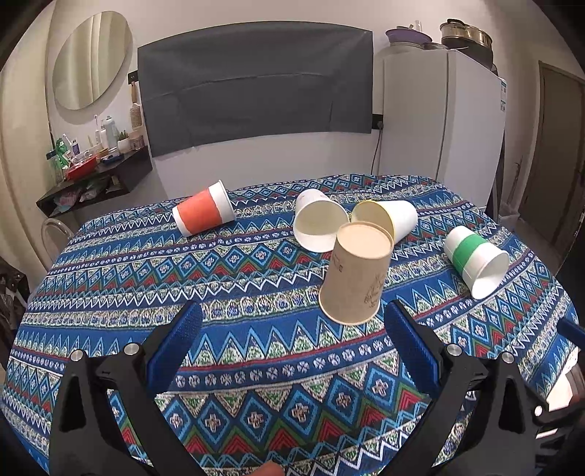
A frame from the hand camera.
Point to the patterned tablecloth, then give the depth in centimeters.
Answer: 255,366, 18.0 cm
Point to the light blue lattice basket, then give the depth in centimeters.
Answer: No light blue lattice basket in view, so I can't say.
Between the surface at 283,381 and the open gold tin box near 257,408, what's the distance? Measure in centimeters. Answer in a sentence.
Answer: I can't tell, because I don't see any open gold tin box.
Is the gap between the camera and the surface at 441,259 smaller than 10 cm? Return a boolean.
Answer: false
Is a brown paper cup visible? Return a boolean.
Answer: true
Is there a white fridge in this image? Return a boolean.
Answer: true
What distance separates the surface at 461,211 from the surface at 380,222? Measure in centimeters. Tell me briefly.
Answer: Straight line: 29.0 cm.
